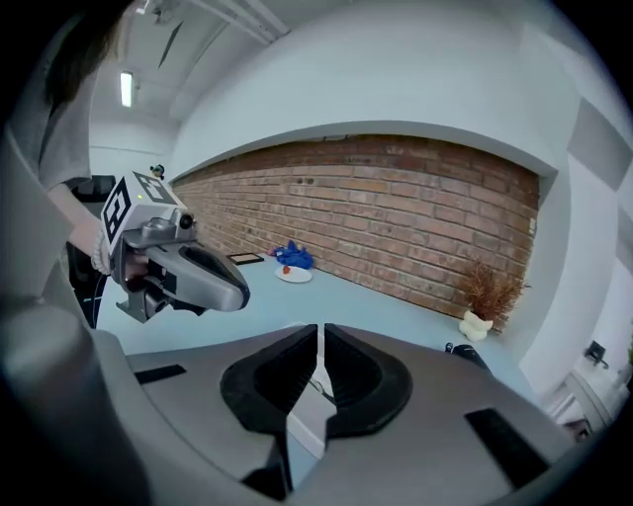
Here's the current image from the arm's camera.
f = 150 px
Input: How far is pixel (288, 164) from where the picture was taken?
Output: The z-distance from the camera to pixel (288, 164) is 806 millimeters.
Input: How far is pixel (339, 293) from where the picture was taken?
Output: The z-distance from the camera to pixel (339, 293) is 551 millimeters.
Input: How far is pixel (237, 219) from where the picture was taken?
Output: The z-distance from the camera to pixel (237, 219) is 1108 millimeters.
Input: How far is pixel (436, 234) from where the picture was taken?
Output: The z-distance from the camera to pixel (436, 234) is 486 millimeters.
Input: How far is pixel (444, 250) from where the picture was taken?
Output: The z-distance from the camera to pixel (444, 250) is 474 millimeters.
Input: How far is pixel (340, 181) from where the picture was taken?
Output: The z-distance from the camera to pixel (340, 181) is 661 millimeters.
